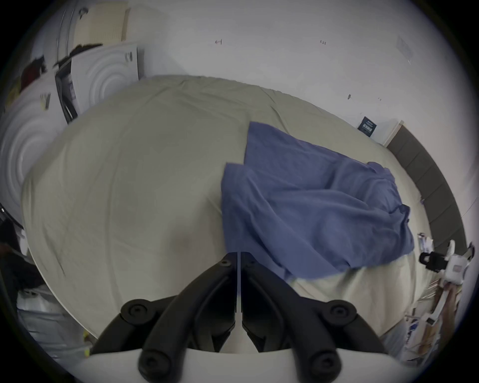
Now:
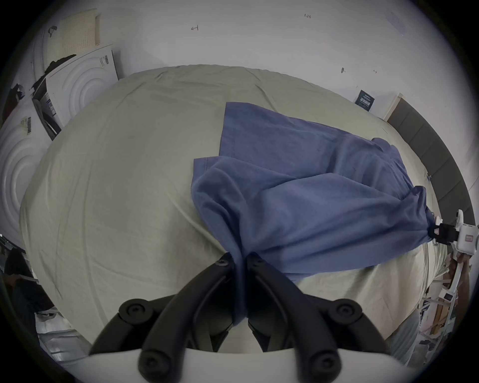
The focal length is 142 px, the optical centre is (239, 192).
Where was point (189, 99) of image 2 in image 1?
[215, 112]
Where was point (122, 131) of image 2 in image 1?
[152, 128]
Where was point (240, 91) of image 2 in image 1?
[258, 111]
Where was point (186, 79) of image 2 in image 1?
[209, 92]
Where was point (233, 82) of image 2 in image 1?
[252, 101]
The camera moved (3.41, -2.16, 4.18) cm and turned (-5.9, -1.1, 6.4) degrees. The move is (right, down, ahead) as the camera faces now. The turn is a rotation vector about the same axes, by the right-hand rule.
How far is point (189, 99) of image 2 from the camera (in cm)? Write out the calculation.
Match in image 1: (215, 112)
Lens distortion: too large to triangulate
Depth by eye ≈ 27.9 cm
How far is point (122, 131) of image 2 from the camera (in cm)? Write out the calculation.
Match in image 1: (152, 128)
Lens distortion: too large to triangulate
Depth by eye ≈ 21.0 cm
